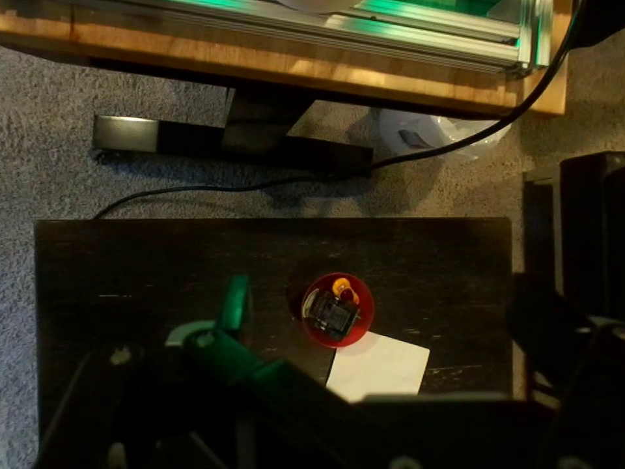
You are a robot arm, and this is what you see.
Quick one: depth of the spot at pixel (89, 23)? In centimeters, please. around 42.3 cm
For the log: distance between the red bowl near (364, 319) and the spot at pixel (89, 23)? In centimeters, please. around 57.1 cm
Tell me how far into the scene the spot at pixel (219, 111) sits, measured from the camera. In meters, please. around 1.184 m
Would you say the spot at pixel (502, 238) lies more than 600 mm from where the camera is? yes
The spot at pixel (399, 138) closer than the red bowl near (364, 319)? no
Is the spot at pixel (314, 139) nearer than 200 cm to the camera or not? yes
